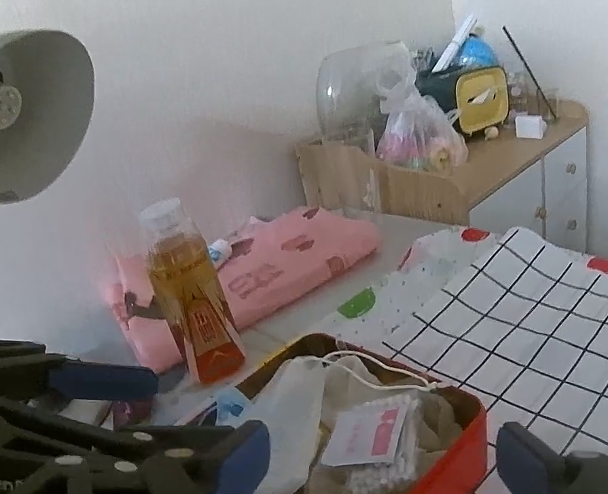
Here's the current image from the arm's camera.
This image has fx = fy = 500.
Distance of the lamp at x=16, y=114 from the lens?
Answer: 37 centimetres.
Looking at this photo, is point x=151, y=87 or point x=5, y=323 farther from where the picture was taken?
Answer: Point x=151, y=87.
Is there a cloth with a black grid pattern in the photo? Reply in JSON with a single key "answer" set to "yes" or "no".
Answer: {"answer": "yes"}
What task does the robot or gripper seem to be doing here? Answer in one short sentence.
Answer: It seems to be reaching over a cluttered table, perhaps to pick something up or put it down.
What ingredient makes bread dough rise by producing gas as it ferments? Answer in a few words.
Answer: Yeast
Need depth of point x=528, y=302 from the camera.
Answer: 50 centimetres.
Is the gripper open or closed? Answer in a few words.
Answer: It looks open.
